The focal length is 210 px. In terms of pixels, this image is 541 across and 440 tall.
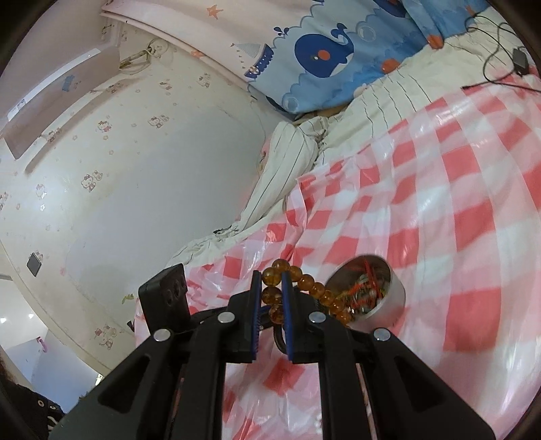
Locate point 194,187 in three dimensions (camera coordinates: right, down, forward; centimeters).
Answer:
(-40.0, -20.8, 101.6)

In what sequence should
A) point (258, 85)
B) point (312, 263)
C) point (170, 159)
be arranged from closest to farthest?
point (312, 263) < point (258, 85) < point (170, 159)

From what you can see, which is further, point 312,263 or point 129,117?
point 129,117

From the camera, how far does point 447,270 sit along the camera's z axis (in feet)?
0.501

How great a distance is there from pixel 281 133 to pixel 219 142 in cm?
50.0

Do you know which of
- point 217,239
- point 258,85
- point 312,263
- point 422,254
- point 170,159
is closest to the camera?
point 422,254

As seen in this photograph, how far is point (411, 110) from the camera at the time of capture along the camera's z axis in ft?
1.280

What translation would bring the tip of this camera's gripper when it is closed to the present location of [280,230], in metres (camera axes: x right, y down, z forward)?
(0.024, -0.029, 0.443)

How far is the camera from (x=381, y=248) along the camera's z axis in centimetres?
27.1

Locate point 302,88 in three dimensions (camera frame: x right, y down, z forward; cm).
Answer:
(13.7, -63.0, 78.4)

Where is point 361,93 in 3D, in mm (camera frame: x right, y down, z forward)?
(366, -547, 668)

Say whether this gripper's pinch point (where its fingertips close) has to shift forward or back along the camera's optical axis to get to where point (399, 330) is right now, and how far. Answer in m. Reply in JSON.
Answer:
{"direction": "forward", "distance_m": 0.039}

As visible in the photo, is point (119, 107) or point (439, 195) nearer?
point (439, 195)

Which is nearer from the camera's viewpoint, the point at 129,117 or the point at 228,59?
the point at 228,59

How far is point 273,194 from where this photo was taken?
738 mm

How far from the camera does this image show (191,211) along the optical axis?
0.980m

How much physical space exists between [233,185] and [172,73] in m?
1.015

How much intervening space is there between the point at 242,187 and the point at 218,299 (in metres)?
0.732

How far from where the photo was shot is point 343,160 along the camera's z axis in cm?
53.4

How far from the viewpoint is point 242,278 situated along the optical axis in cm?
54.2

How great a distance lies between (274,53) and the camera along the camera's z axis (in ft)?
2.273

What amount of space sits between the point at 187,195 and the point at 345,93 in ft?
2.905

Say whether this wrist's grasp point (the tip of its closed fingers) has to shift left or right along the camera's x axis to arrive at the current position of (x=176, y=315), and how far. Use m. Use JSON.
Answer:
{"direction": "left", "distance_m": 0.101}

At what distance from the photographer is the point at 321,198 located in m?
0.519

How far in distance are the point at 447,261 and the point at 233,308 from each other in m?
0.217

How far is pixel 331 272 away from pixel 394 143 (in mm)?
314

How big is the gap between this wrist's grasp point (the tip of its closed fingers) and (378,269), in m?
0.162
